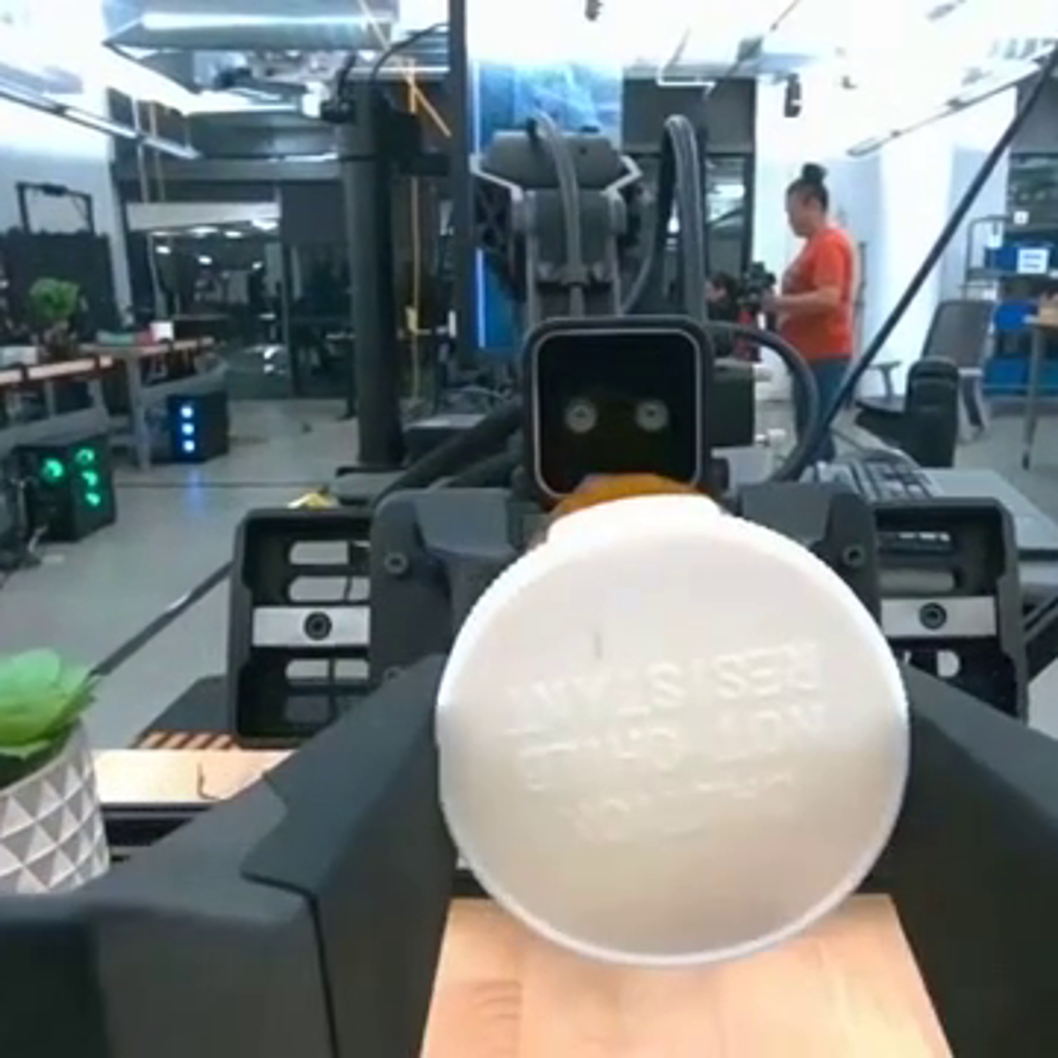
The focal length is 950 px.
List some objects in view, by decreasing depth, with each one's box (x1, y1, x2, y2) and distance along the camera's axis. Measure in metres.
- black computer tower: [165, 391, 229, 464]; 5.636 m
- blue plastic bin: [982, 356, 1029, 394]; 5.600 m
- blue plastic bin: [993, 300, 1034, 335]; 5.514 m
- potted succulent plant: [29, 276, 82, 356]; 4.855 m
- black computer tower: [15, 435, 118, 544]; 4.458 m
- wooden workbench: [97, 749, 949, 1058]; 0.468 m

